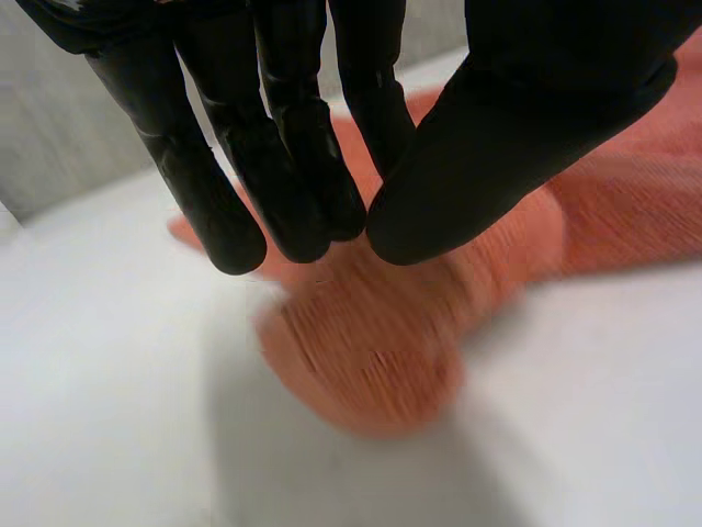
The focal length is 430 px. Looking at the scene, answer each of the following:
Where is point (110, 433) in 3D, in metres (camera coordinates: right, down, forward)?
(-0.107, 0.073, 0.188)

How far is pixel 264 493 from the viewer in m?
0.14

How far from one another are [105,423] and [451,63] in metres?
0.60

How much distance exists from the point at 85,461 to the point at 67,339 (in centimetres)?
12.1

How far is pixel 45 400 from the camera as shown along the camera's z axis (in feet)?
0.74

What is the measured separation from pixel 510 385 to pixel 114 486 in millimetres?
153

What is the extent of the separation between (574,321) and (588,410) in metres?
0.04

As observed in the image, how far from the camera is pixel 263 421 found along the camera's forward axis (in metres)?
0.17

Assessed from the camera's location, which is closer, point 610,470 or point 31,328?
point 610,470

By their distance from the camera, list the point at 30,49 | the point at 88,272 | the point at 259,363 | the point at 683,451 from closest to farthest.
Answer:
1. the point at 683,451
2. the point at 259,363
3. the point at 88,272
4. the point at 30,49

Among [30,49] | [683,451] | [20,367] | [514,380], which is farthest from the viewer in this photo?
[30,49]

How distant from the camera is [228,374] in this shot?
19.5 cm

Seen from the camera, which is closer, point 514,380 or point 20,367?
point 514,380

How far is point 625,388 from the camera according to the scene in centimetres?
13.5

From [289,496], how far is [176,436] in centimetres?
6.4

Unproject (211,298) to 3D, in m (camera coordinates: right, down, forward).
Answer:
(-0.084, 0.018, 0.257)

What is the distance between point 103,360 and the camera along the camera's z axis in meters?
0.24

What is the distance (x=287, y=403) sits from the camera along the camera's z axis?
0.17 metres

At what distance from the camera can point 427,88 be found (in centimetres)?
51.9

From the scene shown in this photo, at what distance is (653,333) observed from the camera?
148 mm

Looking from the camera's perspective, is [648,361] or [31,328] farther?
[31,328]

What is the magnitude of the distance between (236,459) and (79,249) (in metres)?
0.35

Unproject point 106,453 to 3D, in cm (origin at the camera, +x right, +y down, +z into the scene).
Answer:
(-10.3, 7.9, 17.9)
